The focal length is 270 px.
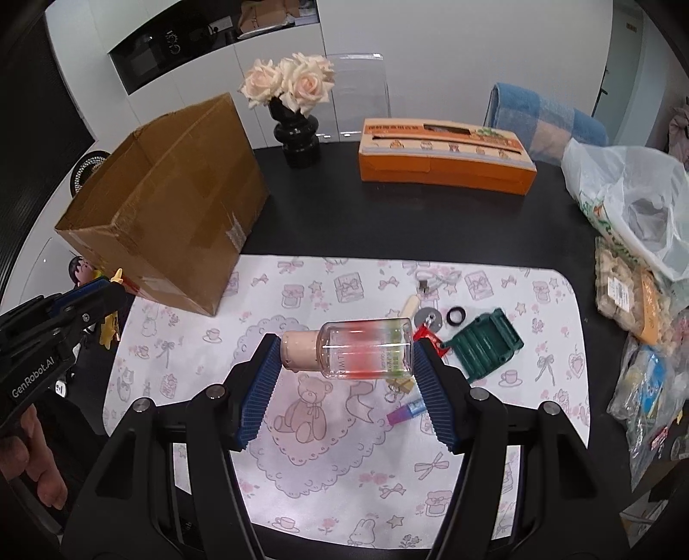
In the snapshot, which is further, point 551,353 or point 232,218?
point 232,218

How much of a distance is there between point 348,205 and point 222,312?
0.912 feet

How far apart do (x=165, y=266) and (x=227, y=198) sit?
0.490 ft

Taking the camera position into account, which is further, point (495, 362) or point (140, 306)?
point (140, 306)

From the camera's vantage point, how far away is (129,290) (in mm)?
388

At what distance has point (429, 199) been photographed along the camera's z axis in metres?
0.45

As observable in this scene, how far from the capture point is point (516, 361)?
28.5 cm

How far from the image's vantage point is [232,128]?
1.111ft

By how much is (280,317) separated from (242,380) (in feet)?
0.93

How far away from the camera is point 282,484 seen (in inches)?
9.45

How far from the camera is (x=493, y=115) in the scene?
578 mm

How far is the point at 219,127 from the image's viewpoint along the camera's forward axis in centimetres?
30.8

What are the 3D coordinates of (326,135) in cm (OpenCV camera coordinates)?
(-9.3, -67.5, 117.9)

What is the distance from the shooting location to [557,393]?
247mm

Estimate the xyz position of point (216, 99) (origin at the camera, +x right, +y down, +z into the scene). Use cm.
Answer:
(-20.4, -27.4, 31.7)

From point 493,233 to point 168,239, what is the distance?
0.48 m

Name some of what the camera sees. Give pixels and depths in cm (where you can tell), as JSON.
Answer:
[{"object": "white plastic bag", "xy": [625, 198]}, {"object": "black ring", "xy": [455, 317]}, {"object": "orange box", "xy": [448, 157], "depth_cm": 40.6}, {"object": "small clear bottle", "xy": [366, 349]}, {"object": "white mat", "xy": [345, 452], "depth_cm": 25.9}, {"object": "green ridged holder", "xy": [485, 345], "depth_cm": 27.7}]

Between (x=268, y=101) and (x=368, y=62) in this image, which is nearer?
(x=268, y=101)
